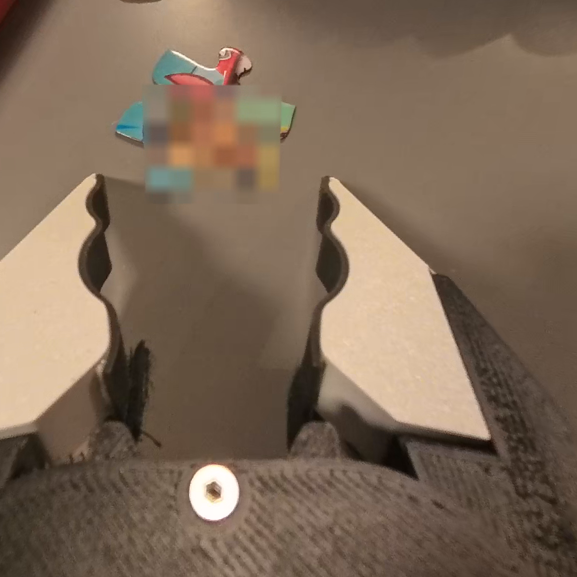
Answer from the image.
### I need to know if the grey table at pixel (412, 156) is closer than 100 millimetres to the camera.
No.

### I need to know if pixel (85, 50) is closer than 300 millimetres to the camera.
Yes.

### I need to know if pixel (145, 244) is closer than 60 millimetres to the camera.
No.

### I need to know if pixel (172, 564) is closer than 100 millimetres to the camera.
Yes.

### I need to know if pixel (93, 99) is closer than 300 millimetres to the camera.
Yes.

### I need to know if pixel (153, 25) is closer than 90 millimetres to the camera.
No.

